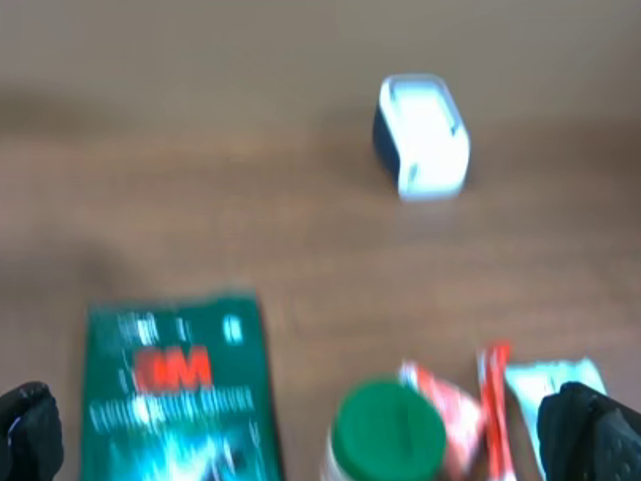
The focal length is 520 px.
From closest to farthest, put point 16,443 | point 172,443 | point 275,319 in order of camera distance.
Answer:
point 16,443 < point 172,443 < point 275,319

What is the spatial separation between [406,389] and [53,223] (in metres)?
0.388

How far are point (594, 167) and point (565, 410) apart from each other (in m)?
0.693

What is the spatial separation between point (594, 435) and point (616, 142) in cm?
79.0

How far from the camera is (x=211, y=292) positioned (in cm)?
46.8

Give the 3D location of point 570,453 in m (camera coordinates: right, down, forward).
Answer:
(0.044, 0.037, 0.092)

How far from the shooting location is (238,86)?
24.95 inches

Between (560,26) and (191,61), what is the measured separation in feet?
1.598

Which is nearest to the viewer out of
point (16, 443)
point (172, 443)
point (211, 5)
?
point (16, 443)

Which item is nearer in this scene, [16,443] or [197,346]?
[16,443]

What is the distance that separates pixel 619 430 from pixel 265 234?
0.466 m

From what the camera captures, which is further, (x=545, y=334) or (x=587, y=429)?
(x=545, y=334)

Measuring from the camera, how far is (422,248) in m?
0.542

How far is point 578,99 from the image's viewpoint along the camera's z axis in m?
0.781

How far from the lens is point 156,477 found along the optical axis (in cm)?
33.3

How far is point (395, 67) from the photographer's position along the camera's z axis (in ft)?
2.201

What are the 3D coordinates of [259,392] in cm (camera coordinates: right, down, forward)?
(-4.6, 11.4, 38.8)

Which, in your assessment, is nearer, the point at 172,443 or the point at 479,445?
the point at 172,443

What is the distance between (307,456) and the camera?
1.215 feet

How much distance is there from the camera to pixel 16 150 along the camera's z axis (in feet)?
1.922

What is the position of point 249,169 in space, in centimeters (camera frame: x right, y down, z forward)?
(-8.4, -8.5, 60.7)

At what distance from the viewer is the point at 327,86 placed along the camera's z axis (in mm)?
664

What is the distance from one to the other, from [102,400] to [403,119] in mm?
422
